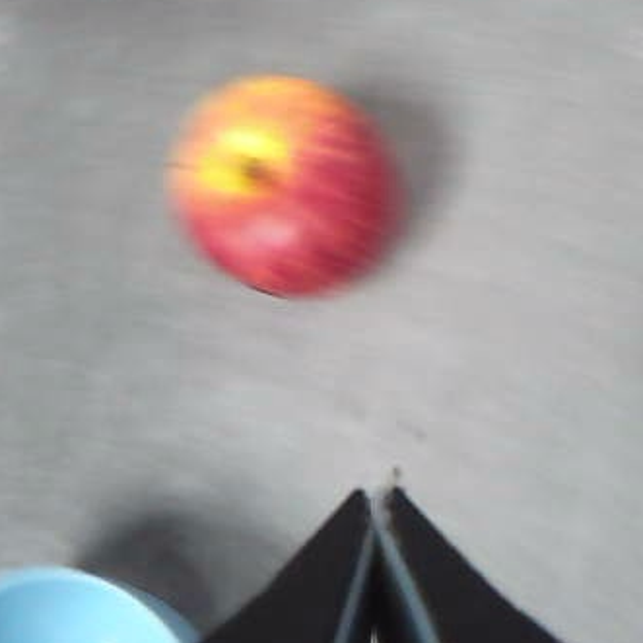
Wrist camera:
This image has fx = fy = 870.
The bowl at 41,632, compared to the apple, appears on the left side in the image.
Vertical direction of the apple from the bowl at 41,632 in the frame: up
